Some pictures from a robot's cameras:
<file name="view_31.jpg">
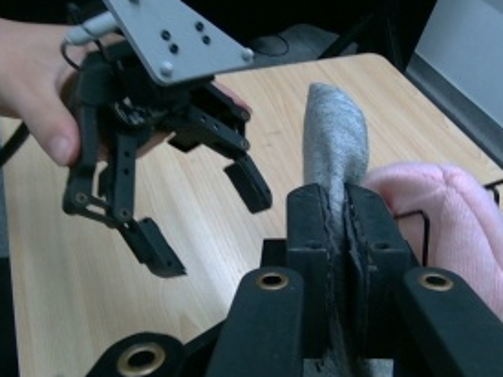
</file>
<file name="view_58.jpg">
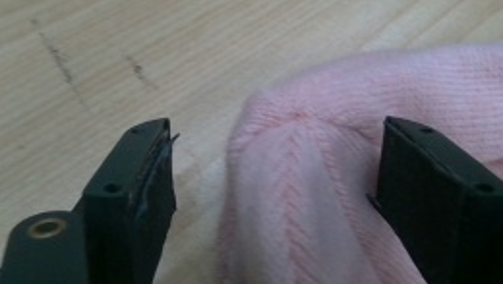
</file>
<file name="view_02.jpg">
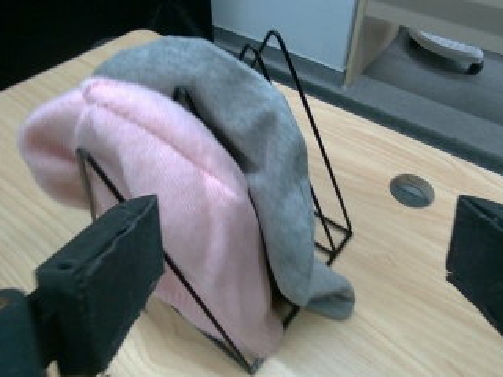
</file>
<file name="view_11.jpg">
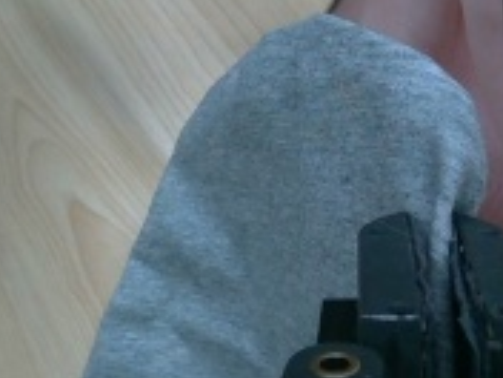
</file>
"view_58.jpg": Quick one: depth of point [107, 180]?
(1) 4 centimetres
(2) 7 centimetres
2

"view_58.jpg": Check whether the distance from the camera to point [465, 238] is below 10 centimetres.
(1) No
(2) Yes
2

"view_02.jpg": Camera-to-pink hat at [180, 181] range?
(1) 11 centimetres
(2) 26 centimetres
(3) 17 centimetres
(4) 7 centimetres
3

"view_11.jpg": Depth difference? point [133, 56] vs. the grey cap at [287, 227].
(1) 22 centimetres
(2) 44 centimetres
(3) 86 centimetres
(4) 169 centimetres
1

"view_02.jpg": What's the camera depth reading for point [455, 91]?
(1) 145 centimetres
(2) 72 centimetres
1

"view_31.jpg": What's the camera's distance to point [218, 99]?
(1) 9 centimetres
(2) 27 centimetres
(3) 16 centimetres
2

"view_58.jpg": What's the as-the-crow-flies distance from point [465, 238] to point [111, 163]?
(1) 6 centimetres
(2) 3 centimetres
1

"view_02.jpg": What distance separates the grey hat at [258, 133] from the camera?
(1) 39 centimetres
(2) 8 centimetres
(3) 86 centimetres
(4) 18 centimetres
4

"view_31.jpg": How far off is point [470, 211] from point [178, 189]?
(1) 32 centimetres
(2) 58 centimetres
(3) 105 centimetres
1

